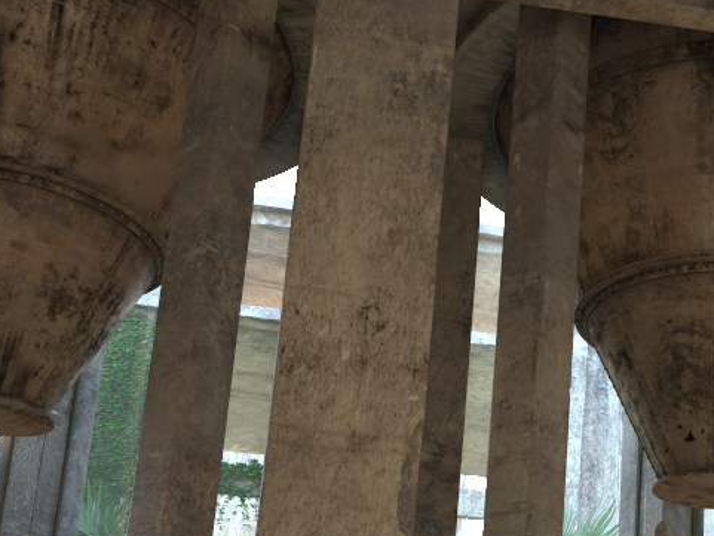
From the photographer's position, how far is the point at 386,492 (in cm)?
523

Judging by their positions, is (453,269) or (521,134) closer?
(521,134)

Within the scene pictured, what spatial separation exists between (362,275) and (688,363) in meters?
3.36

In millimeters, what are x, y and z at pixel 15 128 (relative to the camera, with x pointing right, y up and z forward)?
(-1967, 768, 8137)

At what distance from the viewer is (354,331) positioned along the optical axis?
5.52 metres

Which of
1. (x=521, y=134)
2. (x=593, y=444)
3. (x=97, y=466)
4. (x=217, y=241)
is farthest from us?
(x=593, y=444)

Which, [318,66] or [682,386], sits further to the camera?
[682,386]

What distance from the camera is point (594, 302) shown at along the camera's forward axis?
8.79 metres

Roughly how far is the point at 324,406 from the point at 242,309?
40991 millimetres

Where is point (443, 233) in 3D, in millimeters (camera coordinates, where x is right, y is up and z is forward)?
(626, 239, 9688)

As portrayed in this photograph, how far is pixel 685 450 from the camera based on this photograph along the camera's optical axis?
8.24m

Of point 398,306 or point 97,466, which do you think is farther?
point 97,466

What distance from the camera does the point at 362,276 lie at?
5633mm

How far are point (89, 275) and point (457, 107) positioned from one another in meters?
2.94

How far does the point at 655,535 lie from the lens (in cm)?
1081

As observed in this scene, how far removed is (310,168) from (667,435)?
3.64 metres

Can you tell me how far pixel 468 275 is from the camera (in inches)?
376

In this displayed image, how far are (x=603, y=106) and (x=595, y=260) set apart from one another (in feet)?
3.18

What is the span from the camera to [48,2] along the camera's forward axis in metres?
8.14

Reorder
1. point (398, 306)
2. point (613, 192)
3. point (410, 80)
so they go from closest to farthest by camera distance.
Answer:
point (398, 306)
point (410, 80)
point (613, 192)

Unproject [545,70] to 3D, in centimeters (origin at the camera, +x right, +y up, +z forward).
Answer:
(110, 112, 786)

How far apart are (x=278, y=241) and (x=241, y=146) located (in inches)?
1592

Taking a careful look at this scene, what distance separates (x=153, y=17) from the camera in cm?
838
